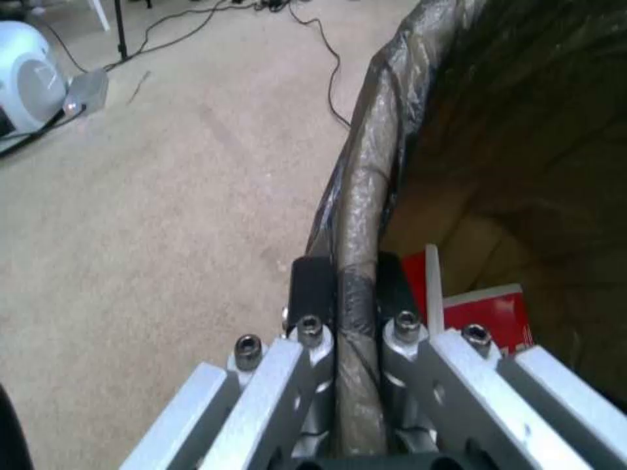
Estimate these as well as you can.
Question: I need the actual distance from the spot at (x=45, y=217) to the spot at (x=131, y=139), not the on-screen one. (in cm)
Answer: Somewhere around 31.3 centimeters.

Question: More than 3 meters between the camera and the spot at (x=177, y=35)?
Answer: no

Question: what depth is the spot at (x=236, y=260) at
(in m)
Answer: Approximately 0.737 meters.

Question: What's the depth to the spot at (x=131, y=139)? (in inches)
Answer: Roughly 42.6 inches from the viewpoint.

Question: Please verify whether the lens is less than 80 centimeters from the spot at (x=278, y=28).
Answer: no

